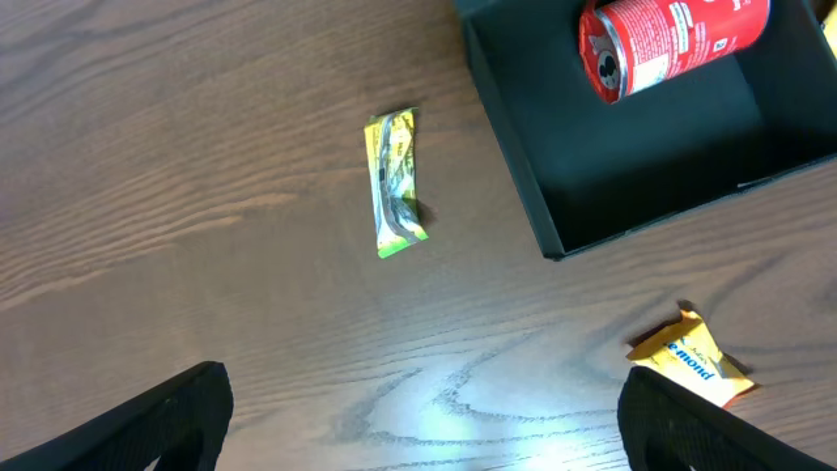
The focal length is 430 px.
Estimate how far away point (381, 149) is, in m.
0.35
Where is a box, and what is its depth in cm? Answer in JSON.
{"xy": [620, 164], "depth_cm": 34.6}
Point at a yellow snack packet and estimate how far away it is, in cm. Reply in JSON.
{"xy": [678, 352], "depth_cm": 31.3}
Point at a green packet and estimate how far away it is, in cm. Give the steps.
Pixel: (390, 128)
Edges: (388, 114), (402, 248)
Apparent size = √((402 - 388)² + (248 - 114)²) = 135 px
Physical size ≈ 11.3 cm
Depth = focal length × physical size / apparent size = 430 × 11.3 / 135 = 36.0 cm
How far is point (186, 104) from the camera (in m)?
0.42
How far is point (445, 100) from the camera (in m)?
0.37
